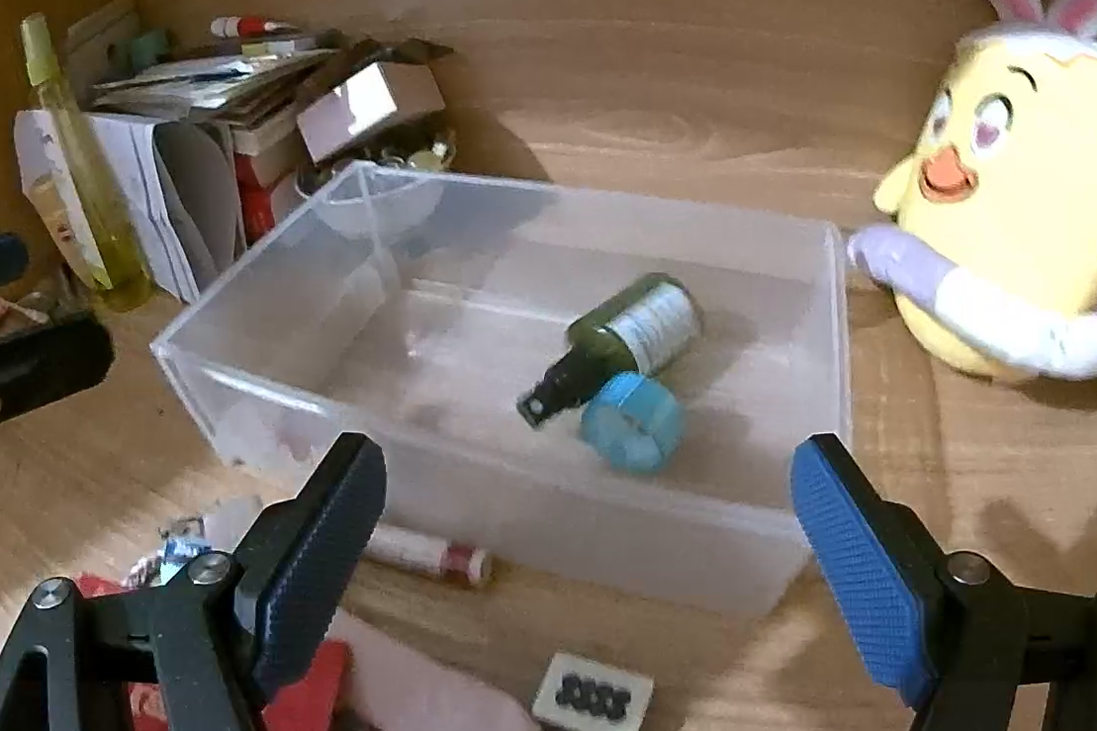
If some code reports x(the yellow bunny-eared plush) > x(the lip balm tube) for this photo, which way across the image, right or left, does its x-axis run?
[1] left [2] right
2
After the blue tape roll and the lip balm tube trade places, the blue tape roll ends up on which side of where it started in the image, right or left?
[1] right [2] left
2
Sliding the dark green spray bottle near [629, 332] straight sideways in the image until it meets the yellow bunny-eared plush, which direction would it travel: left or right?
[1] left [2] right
2
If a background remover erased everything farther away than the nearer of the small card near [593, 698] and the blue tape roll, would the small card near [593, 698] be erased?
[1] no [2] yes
1
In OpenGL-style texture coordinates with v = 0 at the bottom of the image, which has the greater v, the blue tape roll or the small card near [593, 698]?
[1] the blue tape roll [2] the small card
1
